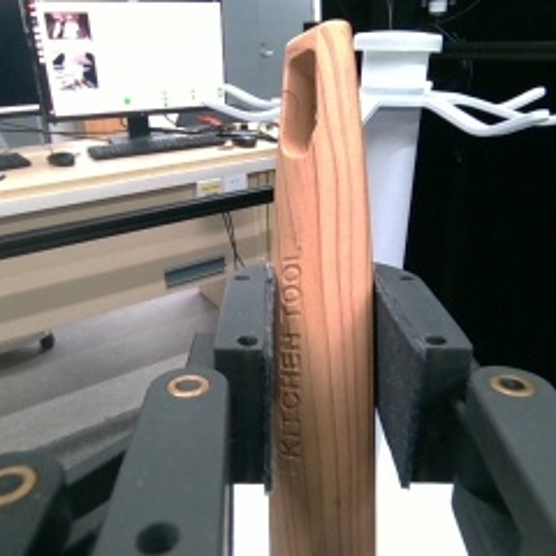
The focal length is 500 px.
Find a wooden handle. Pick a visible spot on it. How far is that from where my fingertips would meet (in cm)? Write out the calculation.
Where the fingertips would meet: at (309, 311), depth ≈ 11.4 cm
Wooden handle: at (323, 496), depth ≈ 9.1 cm
Forward = object depth - fingertip depth = 9.1 - 11.4 = -2.3 cm
Right of the fingertips ≈ 0.1 cm
Down from the fingertips ≈ 3.2 cm
Distance = √(forward² + right² + down²) = √((-2.3)² + 0.1² + 3.2²) = 3.9 cm
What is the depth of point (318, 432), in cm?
9.1
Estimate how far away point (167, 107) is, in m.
1.701
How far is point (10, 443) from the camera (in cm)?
144.1
